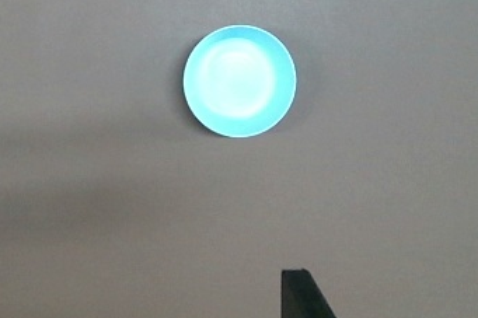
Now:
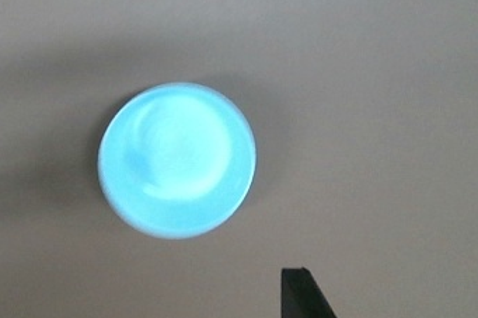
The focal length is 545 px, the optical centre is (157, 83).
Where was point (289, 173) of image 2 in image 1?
[316, 108]
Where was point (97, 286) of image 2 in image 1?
[162, 181]
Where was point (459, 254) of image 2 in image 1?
[439, 185]
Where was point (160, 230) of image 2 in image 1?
[219, 135]
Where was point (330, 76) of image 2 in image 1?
[353, 38]
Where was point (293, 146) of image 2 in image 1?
[321, 87]
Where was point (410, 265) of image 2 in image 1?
[402, 190]
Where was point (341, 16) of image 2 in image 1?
out of view
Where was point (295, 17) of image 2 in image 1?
out of view
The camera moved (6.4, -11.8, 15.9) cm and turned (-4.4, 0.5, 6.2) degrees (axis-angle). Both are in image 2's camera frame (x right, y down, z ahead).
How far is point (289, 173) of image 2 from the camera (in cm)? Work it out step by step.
Match in image 1: (316, 108)
Lens distortion: small
Without the rotation = (316, 108) rotated by (4.4, -0.5, -6.2) degrees = (310, 49)
Parallax in y = 49 − 173 = -124 px
Pixels from centre = 49 − 83 = -34 px
Depth = (focal length × move down − pixels from centre × move ahead) ÷ parallax = (545 × (-11.8) − (-34) × 15.9) ÷ (-124) = (-6431 − (-540.6)) ÷ (-124) = -5890.4 ÷ (-124) = 47.5 cm
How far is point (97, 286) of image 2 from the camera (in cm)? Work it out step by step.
Match in image 1: (162, 181)
Lens distortion: small
Without the rotation = (162, 181) rotated by (4.4, -0.5, -6.2) degrees = (165, 138)
Parallax in y = 138 − 286 = -148 px
Pixels from centre = 138 − 83 = 55 px
Depth = (focal length × move down − pixels from centre × move ahead) ÷ parallax = (545 × (-11.8) − 55 × 15.9) ÷ (-148) = (-6431 − 874.5) ÷ (-148) = -7305.5 ÷ (-148) = 49.4 cm
